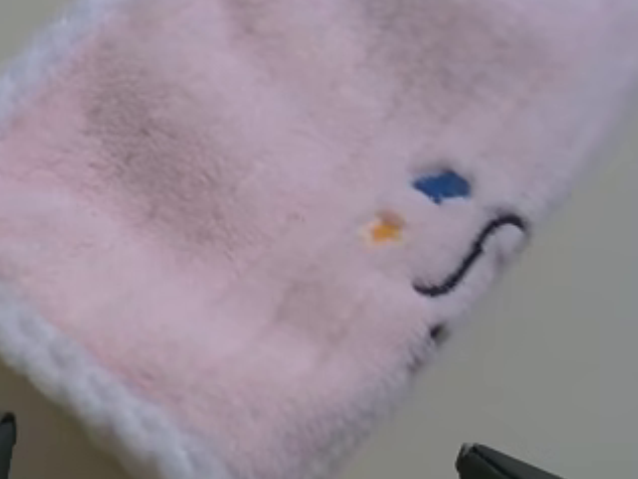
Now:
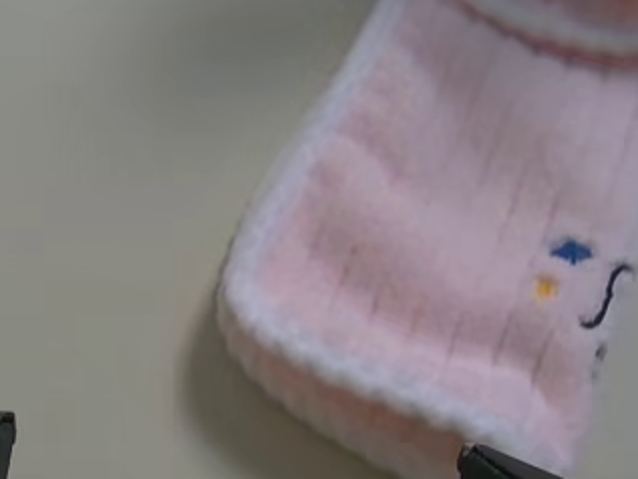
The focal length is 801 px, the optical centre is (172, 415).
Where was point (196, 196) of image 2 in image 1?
out of view
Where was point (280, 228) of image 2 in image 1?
[48, 80]
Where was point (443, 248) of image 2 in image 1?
[270, 150]
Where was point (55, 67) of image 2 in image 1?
out of view
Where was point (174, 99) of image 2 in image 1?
out of view
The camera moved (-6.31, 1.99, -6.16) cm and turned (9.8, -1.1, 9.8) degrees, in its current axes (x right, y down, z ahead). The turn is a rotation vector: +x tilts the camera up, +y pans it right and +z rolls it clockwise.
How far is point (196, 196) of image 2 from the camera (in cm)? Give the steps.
Same point in image 1: out of view, so can't triangulate
Depth ~ 25.8 cm
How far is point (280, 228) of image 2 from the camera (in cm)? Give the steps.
Same point in image 1: (48, 80)
Lens distortion: small
Corrected for the turn = (48, 80) rotated by (-9.8, 1.1, -9.8) degrees = (29, 255)
Shift in x = 29 - 280 = -251 px
Pixels from centre = 29 - 172 = -143 px
Depth = (focal length * move right - pixels from centre * move ahead) / shift = (801 * (-6.31) - (-143) * (-6.16)) / (-251) = (-5054.31 - 880.88) / (-251) = -5935.19 / (-251) = 23.6 cm
